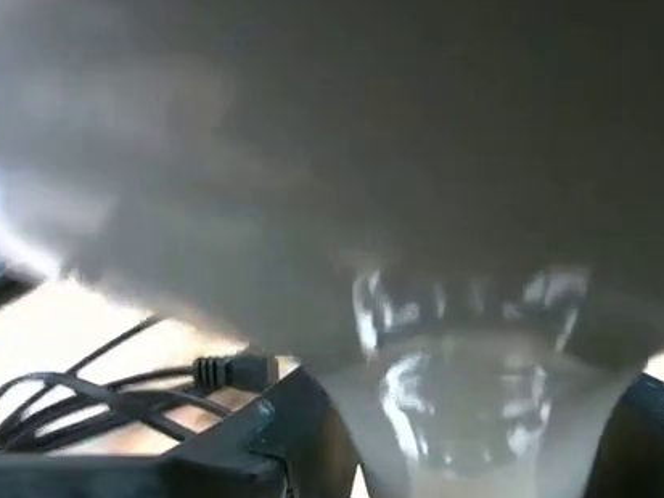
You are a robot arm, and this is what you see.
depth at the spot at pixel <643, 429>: 2.4 in.
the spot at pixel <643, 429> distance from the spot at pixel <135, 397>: 8.9 in.
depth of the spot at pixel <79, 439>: 9.0 in.
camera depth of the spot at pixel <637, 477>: 2.5 in.
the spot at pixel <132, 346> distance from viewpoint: 11.7 in.
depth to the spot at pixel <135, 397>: 9.6 in.
